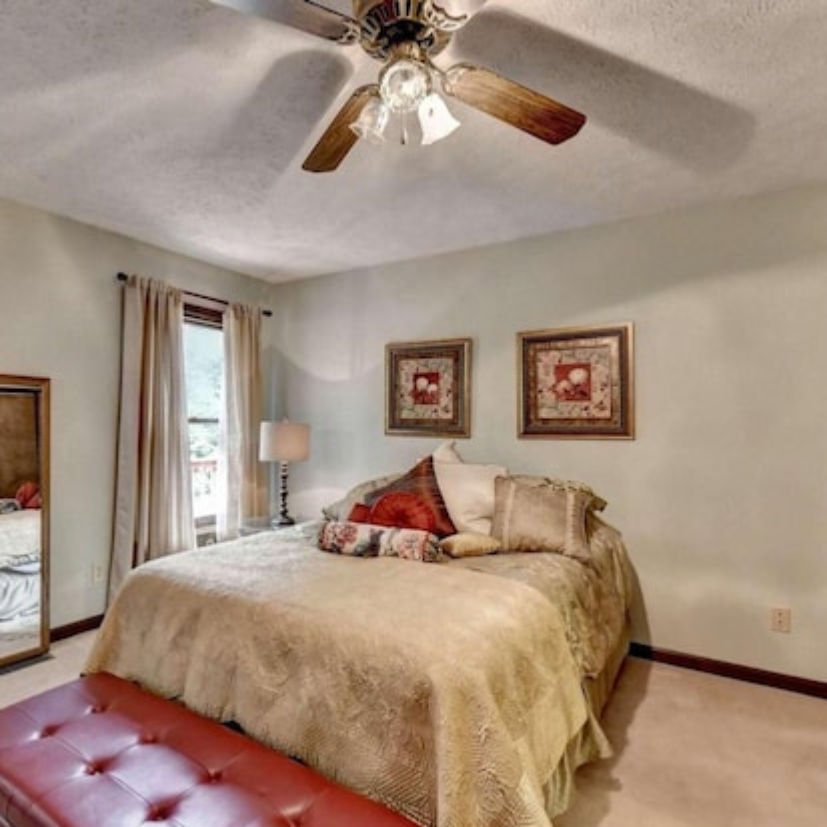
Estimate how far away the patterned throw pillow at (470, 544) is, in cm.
259.2
